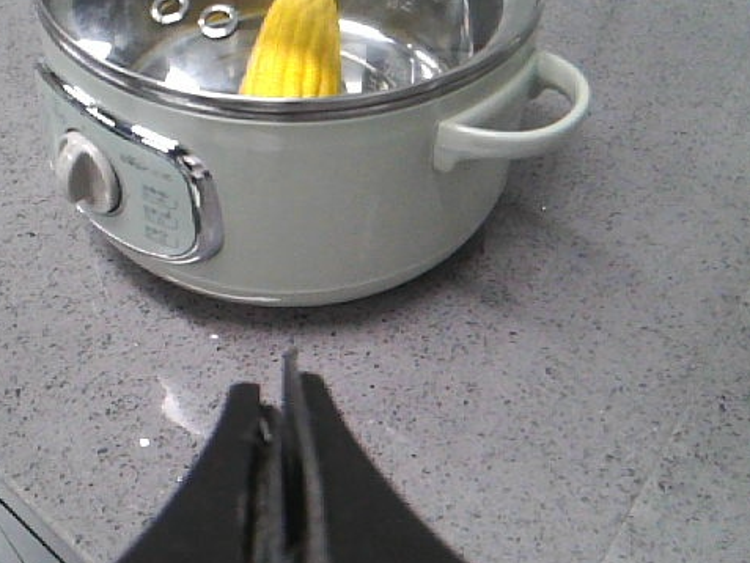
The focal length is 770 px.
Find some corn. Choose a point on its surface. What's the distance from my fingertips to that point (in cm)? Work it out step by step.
Where the fingertips would meet: at (283, 439), depth ≈ 11.7 cm
Corn: at (294, 63), depth ≈ 38.2 cm
Forward = object depth - fingertip depth = 38.2 - 11.7 = 26.5 cm
Right of the fingertips ≈ 1.2 cm
Down from the fingertips ≈ -11.2 cm
Distance = √(forward² + right² + down²) = √(26.5² + 1.2² + (-11.2)²) = 28.8 cm
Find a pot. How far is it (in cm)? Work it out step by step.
Location: (277, 202)
Opposite edges: (40, 86), (587, 86)
Apparent span = 587 - 40 = 547 px
Actual span ≈ 23.3 cm
Depth = focal length × actual span / apparent span = 770 × 23.3 / 547 = 32.8 cm
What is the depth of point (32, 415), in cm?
35.6
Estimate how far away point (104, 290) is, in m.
0.405
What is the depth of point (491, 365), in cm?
37.2
